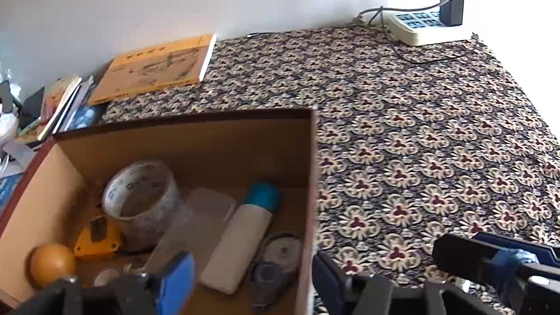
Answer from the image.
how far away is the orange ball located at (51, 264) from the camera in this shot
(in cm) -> I'd say 29.0 cm.
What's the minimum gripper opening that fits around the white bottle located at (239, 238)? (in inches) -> About 1.5 in across.
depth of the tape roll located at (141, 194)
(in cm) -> Its depth is about 37.5 cm.
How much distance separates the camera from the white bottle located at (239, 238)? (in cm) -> That's 30.9 cm.
